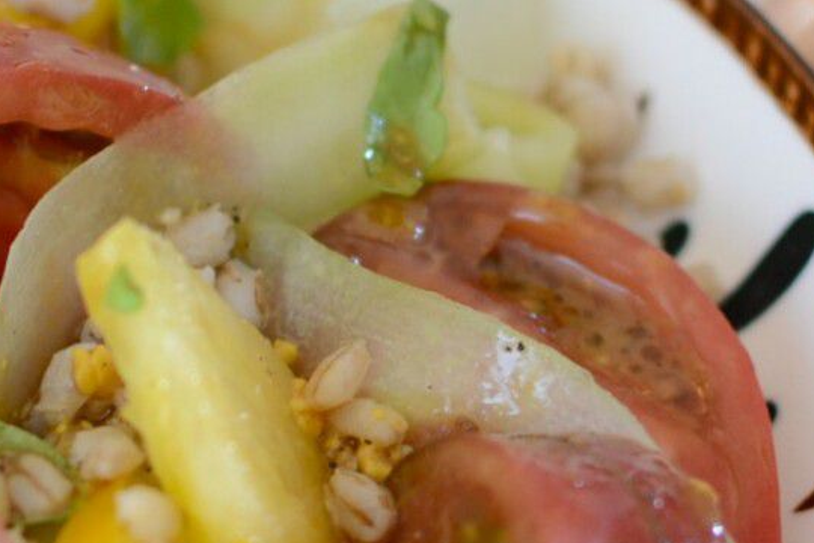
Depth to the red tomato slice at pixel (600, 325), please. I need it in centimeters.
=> Seen from the camera, the red tomato slice at pixel (600, 325) lies at a depth of 29.3 cm.
